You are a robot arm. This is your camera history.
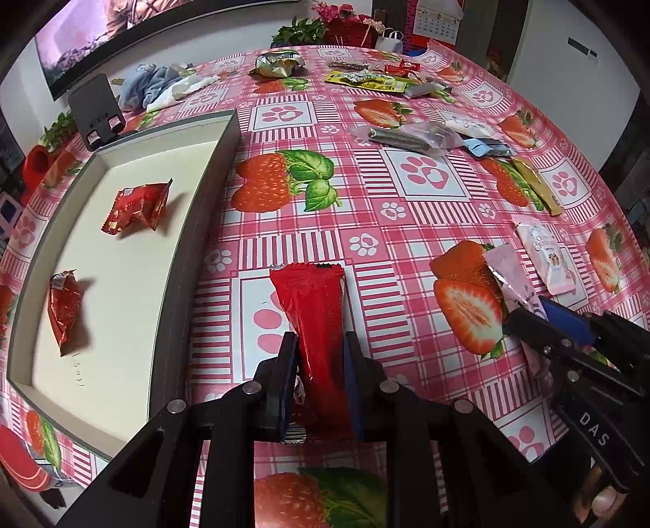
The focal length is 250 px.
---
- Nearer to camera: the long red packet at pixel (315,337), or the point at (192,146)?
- the long red packet at pixel (315,337)
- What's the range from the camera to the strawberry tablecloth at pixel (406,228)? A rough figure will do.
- 17 cm
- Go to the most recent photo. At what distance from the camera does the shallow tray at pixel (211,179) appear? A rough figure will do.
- 16 cm
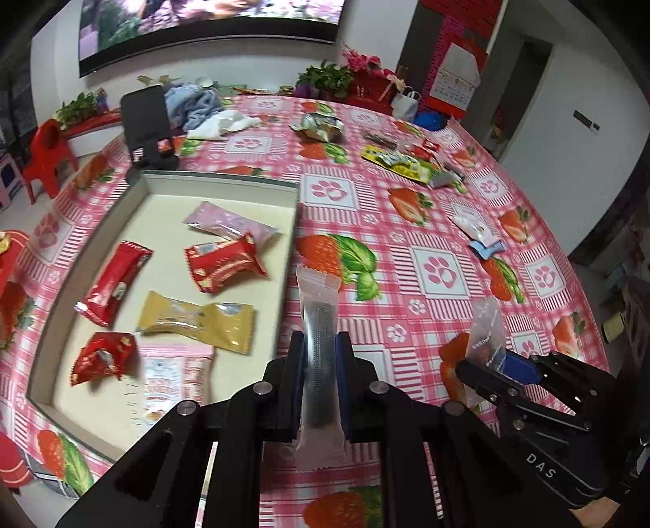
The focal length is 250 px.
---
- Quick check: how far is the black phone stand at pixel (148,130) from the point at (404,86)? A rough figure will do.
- 152 cm
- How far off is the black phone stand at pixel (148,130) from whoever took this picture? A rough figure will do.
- 23 cm
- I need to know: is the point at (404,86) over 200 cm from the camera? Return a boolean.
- false
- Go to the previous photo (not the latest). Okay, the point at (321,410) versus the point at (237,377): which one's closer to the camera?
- the point at (321,410)
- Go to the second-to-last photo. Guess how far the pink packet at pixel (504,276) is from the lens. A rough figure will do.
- 13 cm
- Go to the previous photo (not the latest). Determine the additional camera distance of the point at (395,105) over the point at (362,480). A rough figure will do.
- 17 cm
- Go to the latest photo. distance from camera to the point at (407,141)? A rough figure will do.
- 51 cm
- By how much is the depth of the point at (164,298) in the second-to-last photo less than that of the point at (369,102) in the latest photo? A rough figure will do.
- 113 cm
